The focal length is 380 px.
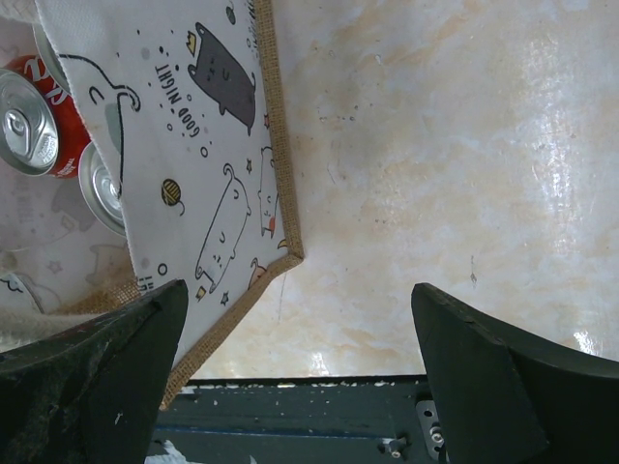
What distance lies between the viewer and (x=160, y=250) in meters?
0.16

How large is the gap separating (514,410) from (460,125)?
19.6cm

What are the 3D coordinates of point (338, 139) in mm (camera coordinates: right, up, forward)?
(21, 66, 263)

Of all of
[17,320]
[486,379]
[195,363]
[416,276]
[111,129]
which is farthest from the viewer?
[416,276]

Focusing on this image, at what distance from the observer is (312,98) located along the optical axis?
0.26 meters

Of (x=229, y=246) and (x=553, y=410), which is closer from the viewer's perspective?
(x=553, y=410)

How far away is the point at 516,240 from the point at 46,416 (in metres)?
0.26

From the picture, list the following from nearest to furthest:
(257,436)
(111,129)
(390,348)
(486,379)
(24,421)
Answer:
(24,421) → (486,379) → (111,129) → (390,348) → (257,436)

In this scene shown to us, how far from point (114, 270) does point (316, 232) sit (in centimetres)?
15.3

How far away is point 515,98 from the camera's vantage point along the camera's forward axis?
0.723ft

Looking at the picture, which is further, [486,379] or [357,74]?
[357,74]

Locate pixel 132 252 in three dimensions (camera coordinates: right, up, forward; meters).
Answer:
(-0.068, -0.007, 0.144)

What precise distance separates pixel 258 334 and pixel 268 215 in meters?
0.14

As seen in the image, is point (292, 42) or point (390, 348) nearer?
point (292, 42)

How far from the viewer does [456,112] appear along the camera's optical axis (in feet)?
0.77

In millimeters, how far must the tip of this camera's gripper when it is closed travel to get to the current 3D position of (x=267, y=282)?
119

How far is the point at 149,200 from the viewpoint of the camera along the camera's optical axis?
15.1 cm

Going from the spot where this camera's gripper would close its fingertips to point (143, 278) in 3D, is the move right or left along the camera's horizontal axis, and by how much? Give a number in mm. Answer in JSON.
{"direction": "left", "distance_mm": 62}

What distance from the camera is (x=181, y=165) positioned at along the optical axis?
170 millimetres

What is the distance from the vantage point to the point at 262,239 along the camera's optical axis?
0.836ft

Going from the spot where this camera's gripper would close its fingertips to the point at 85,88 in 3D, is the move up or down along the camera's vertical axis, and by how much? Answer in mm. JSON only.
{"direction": "up", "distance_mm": 71}

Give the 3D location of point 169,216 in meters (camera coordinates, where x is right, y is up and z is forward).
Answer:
(-0.060, 0.008, 0.162)

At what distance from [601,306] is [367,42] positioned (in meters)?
0.23

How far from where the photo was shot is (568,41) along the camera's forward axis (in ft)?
0.67

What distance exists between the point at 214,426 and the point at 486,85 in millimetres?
428

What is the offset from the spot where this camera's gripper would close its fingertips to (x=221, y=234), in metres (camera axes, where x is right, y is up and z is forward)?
(-0.043, 0.021, 0.053)

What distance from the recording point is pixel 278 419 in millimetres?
392
